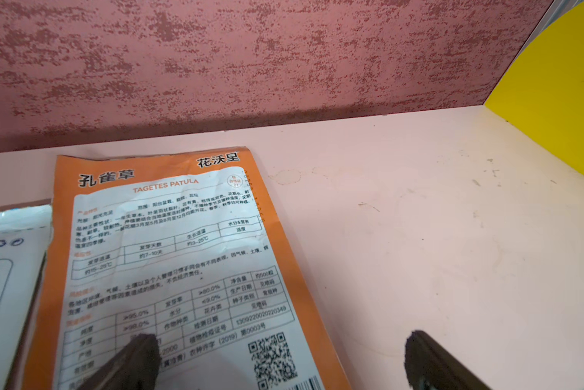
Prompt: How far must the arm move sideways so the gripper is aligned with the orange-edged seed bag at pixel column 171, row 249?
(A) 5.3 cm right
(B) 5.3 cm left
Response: (B)

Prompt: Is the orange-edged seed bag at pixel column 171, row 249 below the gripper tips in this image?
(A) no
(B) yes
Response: (A)

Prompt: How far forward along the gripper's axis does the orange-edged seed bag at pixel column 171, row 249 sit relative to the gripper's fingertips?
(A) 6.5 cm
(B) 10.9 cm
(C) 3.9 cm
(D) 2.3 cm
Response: (C)

